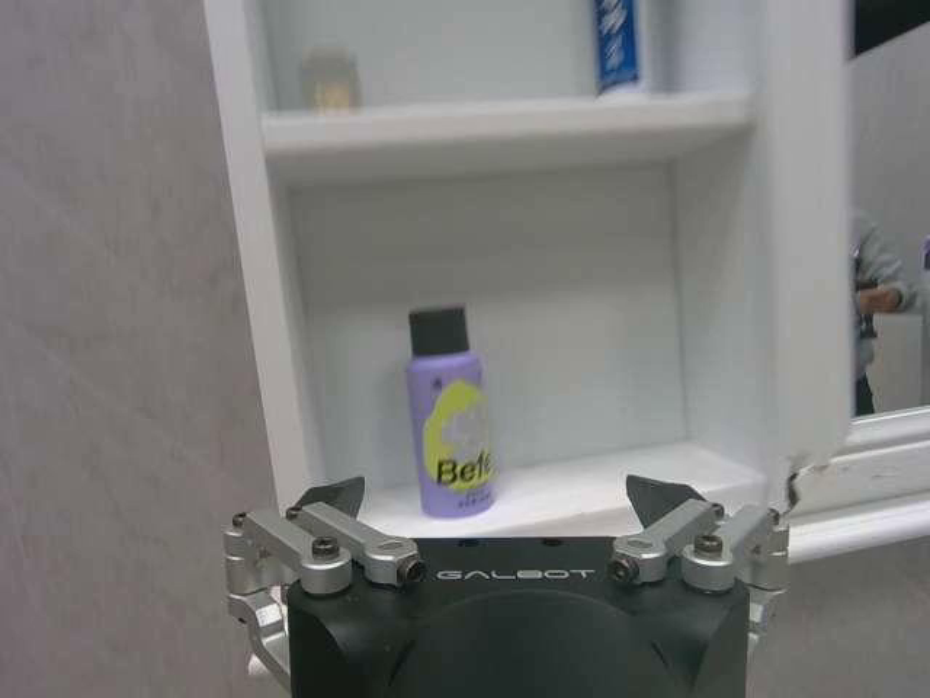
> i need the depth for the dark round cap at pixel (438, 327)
Roughly 13.0 in.
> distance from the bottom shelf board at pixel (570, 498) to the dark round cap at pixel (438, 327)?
Roughly 5.2 in.
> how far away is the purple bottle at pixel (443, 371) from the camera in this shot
Roughly 13.0 in.
